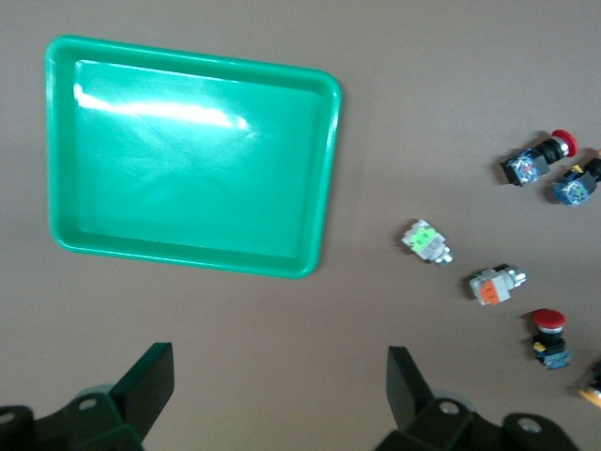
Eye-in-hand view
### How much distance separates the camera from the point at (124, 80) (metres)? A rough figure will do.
Maybe 0.43 metres.

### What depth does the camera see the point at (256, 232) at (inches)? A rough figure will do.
I'd estimate 19 inches.

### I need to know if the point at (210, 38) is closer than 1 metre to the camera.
yes

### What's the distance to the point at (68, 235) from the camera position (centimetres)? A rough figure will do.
Roughly 46 centimetres from the viewpoint.

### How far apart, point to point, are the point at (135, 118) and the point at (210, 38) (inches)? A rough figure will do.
Around 5 inches, point to point.

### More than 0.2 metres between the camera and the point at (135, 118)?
yes

